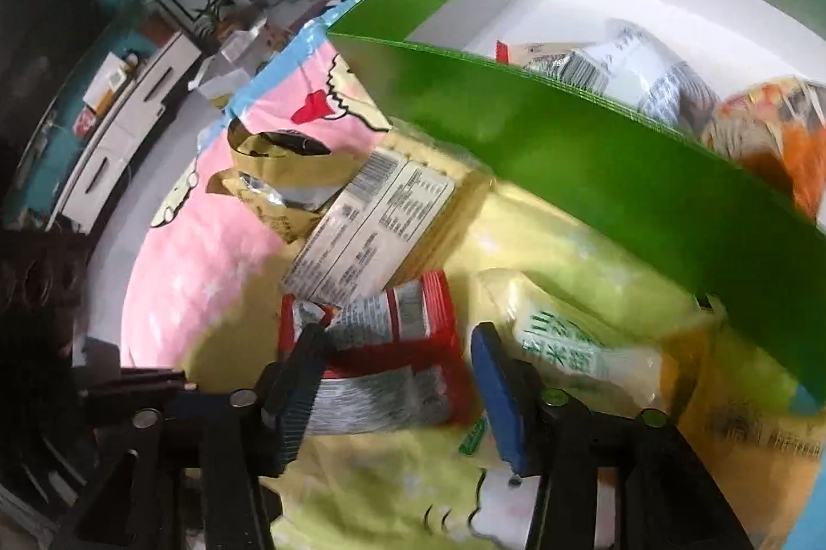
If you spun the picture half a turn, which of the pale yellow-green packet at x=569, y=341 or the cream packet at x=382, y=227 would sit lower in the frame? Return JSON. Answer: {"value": "the cream packet"}
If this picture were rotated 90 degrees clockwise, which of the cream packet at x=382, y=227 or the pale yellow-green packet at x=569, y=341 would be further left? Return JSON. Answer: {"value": "the pale yellow-green packet"}
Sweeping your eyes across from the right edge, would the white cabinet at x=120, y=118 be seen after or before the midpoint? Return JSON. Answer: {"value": "after"}
